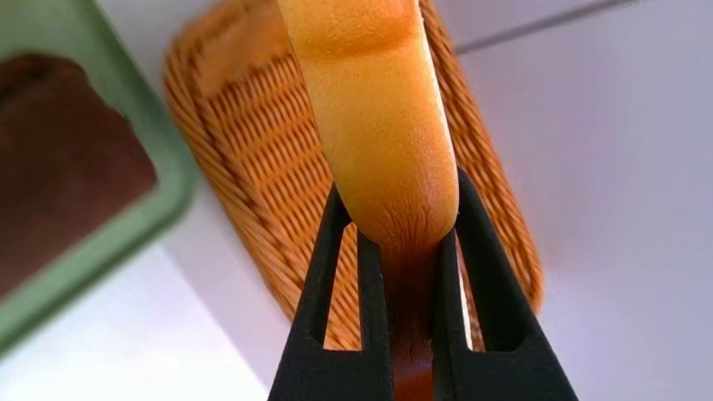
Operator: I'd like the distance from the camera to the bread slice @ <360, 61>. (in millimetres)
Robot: 86 millimetres.
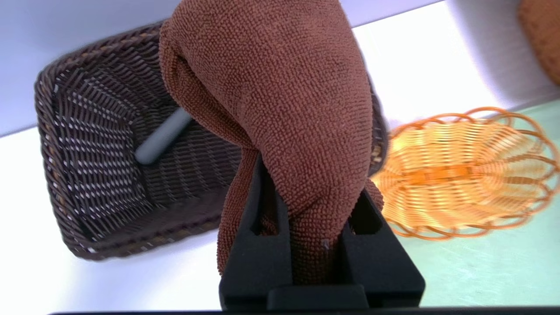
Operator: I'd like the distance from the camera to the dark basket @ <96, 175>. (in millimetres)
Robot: 284 millimetres.
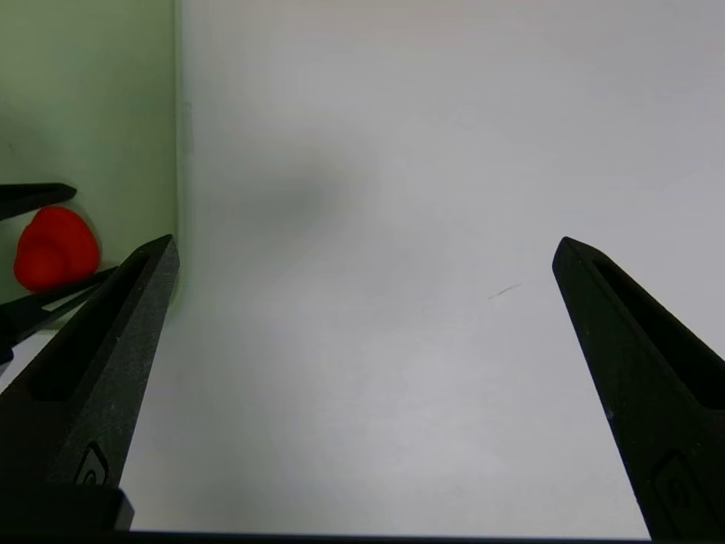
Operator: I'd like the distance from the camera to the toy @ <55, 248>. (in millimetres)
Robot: 266 millimetres.
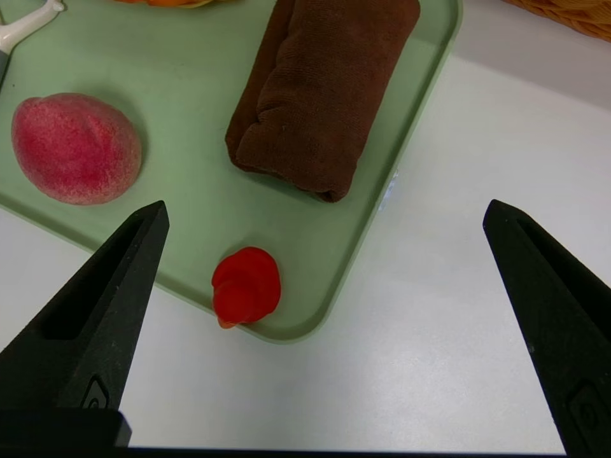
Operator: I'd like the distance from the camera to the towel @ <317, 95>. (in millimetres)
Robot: 226 millimetres.
